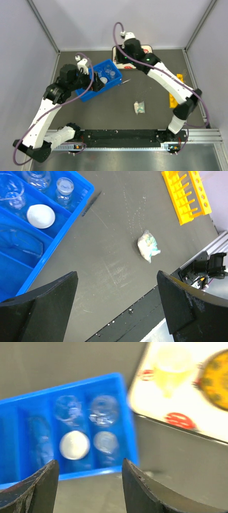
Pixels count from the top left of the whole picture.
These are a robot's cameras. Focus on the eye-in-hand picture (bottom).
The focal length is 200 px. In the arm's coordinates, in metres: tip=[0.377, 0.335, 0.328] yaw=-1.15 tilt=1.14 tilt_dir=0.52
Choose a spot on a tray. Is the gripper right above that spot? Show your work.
Tray: at (209, 422)
Spot straight below the gripper: (121, 481)
Error right in the picture ≈ 0.195 m
Error up in the picture ≈ 0.120 m
Picture right, in the arm's axes = (cos(yaw), sin(yaw)) = (cos(-1.15), sin(-1.15)) = (0.408, -0.913)
Picture up, in the arm's axes = (-sin(yaw), cos(yaw)) = (0.913, 0.408)
Move = error right × picture right + error up × picture up = 0.195 × (0.408, -0.913) + 0.120 × (0.913, 0.408) = (0.189, -0.129) m
New position = tip + move = (0.377, 0.335) + (0.189, -0.129) = (0.566, 0.206) m
Length of the move = √(0.189² + (-0.129)²) = 0.229 m
Lined up (within 0.02 m)? 0.229 ≥ 0.02, so no
